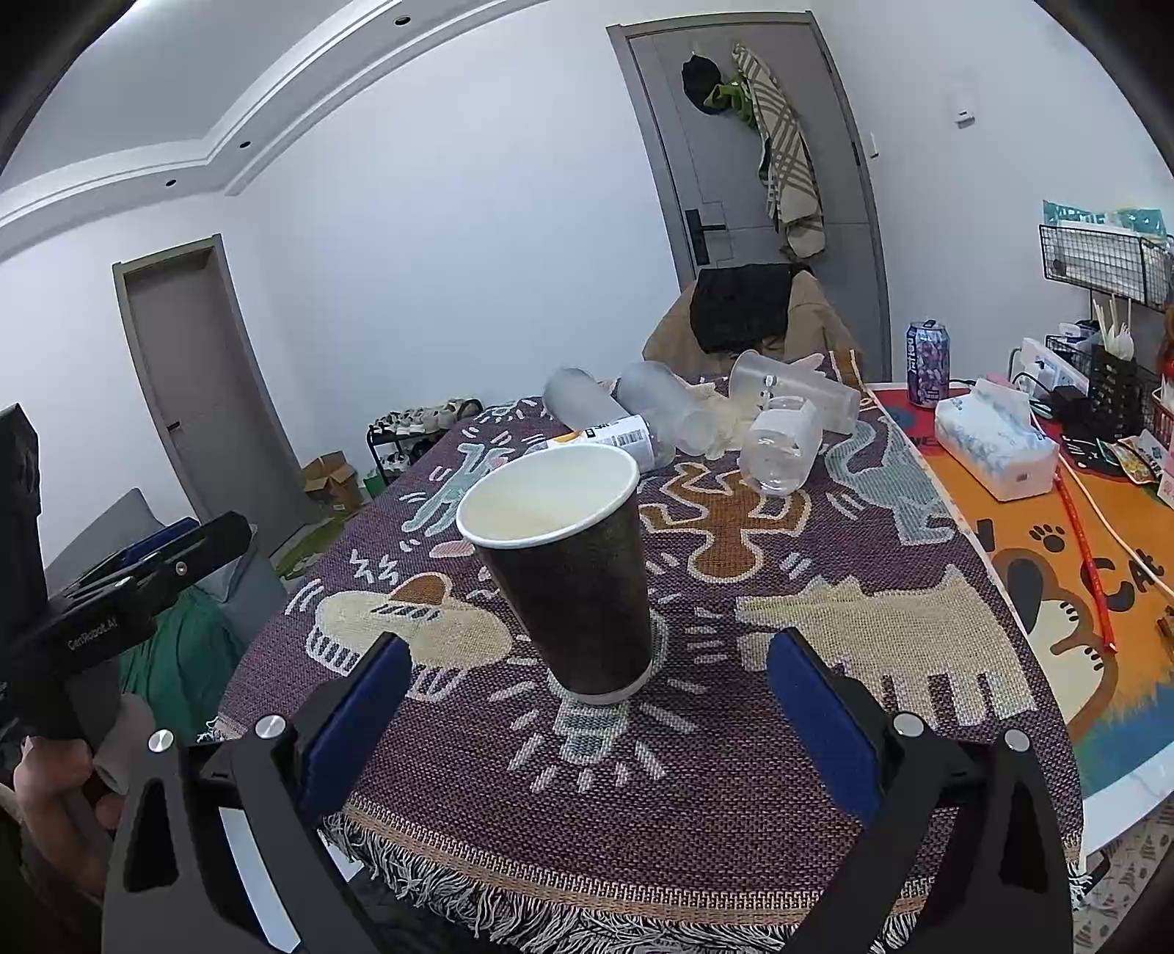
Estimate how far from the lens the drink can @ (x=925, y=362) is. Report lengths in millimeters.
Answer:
It's about 442 millimeters away.
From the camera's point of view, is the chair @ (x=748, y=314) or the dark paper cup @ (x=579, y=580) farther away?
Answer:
The farther one is the chair.
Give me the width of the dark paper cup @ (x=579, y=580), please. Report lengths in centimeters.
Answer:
I'd estimate 7.1 centimeters.
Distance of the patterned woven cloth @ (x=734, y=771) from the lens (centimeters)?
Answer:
The camera is 19.0 centimeters from the patterned woven cloth @ (x=734, y=771).
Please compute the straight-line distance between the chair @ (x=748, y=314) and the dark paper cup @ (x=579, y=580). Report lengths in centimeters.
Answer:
That's roughly 101.2 centimeters.
